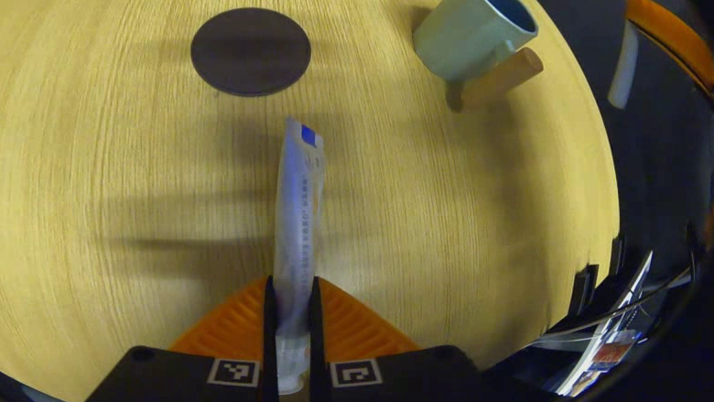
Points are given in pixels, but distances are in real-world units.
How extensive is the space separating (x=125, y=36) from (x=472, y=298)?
0.367m

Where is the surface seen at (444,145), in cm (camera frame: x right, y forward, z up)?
(7.0, 21.9, 4.6)

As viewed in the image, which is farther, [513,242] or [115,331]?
[513,242]

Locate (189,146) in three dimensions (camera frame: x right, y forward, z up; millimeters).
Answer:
(-100, 153, 36)

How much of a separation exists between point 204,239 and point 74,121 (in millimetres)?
133

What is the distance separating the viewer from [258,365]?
7.2 centimetres

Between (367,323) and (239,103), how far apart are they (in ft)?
0.524

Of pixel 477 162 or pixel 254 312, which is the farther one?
pixel 477 162

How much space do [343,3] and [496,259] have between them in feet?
0.941

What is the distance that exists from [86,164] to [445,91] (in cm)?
28.2

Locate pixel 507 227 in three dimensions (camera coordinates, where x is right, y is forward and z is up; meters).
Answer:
(0.139, 0.243, -0.032)

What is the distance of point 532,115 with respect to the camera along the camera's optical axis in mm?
276

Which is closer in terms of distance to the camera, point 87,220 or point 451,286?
point 87,220

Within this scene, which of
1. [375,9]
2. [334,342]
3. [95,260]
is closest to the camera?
[334,342]

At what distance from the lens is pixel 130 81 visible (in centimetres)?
13.7

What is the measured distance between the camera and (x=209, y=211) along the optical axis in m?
0.157

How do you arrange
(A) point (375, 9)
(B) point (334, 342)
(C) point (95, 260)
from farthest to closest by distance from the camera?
(A) point (375, 9), (C) point (95, 260), (B) point (334, 342)

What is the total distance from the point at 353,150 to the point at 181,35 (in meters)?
0.160

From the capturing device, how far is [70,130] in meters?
0.119

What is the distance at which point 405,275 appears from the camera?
0.656ft

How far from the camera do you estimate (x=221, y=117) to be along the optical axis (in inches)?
6.34

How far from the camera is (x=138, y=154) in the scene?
0.141m

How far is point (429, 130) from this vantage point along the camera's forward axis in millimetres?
216
